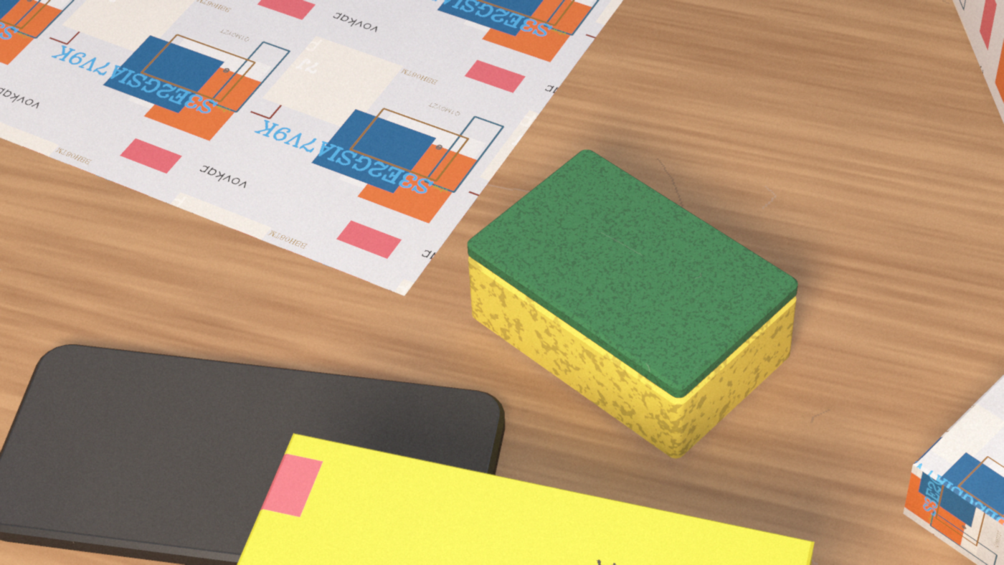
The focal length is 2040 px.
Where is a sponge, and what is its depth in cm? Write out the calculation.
Pixel: (632, 300)
Opposite edges: (508, 209), (757, 385)
Span in the image = sqrt((757 - 508)**2 + (385 - 209)**2) = 305 px
True span ~ 9.4 cm
Depth = focal length * true span / span in the image = 2040 * 9.4 / 305 = 62.9 cm
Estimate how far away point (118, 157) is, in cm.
70.7
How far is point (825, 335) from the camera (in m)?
0.644
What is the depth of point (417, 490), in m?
0.520
